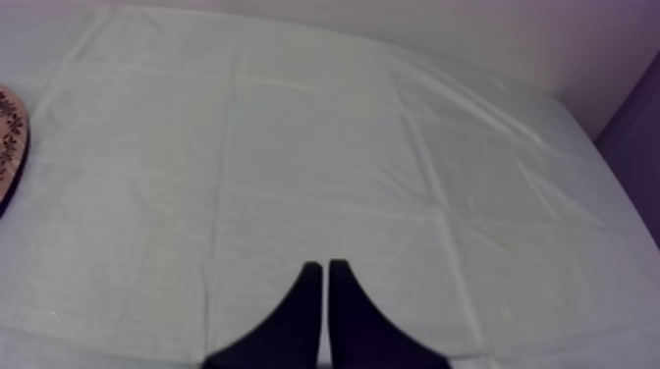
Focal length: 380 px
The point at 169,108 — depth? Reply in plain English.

Maybe 0.385 m.

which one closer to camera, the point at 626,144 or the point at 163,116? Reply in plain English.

the point at 163,116

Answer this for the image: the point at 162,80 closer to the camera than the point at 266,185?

No.

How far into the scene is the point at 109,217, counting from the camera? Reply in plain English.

I'd estimate 0.279 m.

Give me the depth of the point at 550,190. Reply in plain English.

Its depth is about 0.469 m.

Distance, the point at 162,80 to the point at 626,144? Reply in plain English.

I get 0.980 m.

